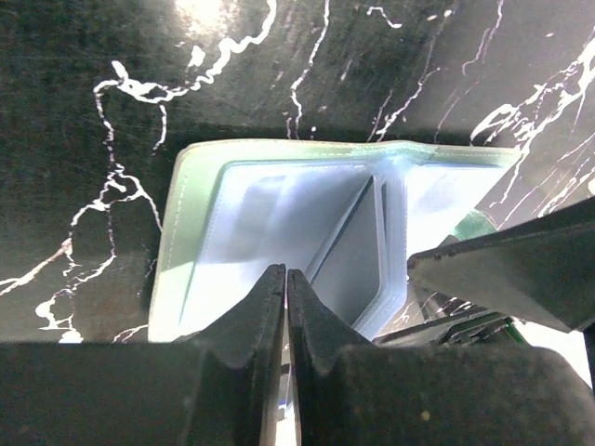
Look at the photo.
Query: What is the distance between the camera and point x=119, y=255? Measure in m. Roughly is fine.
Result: about 0.13 meters
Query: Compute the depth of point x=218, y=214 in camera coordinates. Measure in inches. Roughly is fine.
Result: about 5 inches
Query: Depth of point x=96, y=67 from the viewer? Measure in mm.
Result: about 86 millimeters
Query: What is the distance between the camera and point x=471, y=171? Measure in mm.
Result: about 182 millimeters
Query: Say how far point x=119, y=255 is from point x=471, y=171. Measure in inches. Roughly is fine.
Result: about 6 inches
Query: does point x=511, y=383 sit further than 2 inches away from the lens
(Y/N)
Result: N
